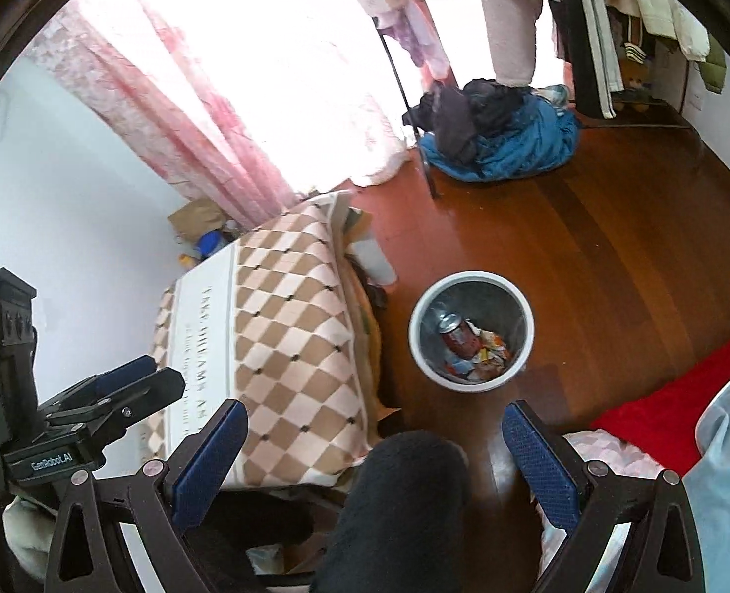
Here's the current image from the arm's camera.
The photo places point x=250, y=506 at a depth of 50.4 centimeters.
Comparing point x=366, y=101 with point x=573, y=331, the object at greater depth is point x=366, y=101.
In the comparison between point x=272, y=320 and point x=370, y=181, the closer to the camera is point x=272, y=320.
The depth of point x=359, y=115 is 104.0 centimeters.
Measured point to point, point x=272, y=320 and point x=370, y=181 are 92.5 centimeters apart.
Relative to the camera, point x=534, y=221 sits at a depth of 90.7 centimeters.
